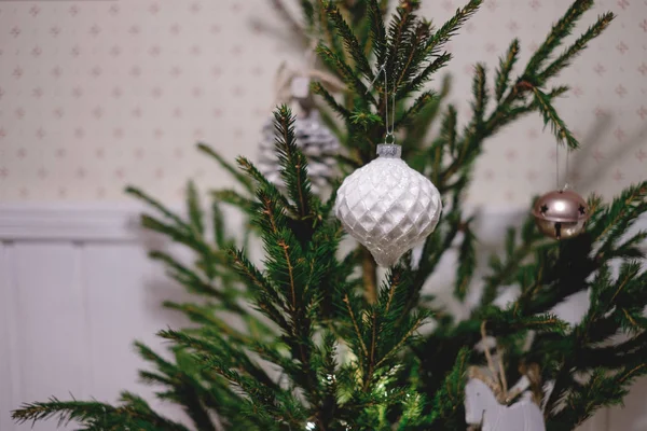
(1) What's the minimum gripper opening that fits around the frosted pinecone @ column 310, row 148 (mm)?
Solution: approximately 74 mm
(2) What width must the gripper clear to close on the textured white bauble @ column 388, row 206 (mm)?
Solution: approximately 83 mm
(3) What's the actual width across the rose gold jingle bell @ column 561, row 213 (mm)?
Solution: approximately 43 mm
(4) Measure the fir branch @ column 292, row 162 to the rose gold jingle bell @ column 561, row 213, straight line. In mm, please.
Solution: approximately 254 mm
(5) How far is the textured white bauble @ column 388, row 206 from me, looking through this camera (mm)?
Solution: approximately 431 mm
